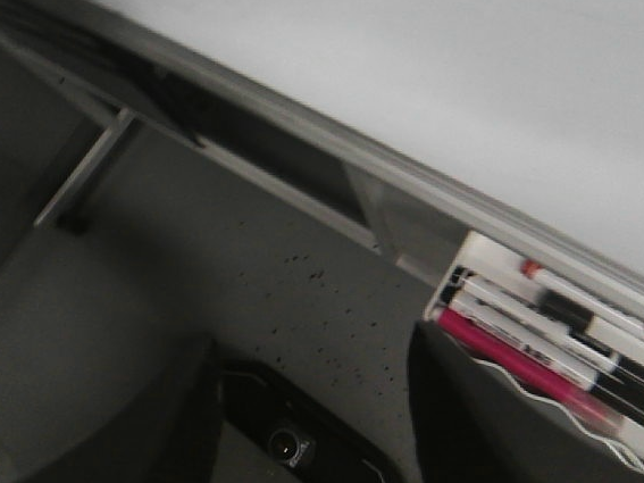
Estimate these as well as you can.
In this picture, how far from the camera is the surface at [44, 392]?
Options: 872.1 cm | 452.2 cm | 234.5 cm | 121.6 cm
121.6 cm

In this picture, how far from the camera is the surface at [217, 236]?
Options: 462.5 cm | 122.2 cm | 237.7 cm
122.2 cm

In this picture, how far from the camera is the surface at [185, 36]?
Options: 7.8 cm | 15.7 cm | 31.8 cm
31.8 cm

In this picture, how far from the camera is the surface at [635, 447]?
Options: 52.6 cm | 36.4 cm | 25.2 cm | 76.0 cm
36.4 cm

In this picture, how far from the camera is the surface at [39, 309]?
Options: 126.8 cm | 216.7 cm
126.8 cm

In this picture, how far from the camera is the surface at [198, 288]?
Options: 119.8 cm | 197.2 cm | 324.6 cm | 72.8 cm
119.8 cm

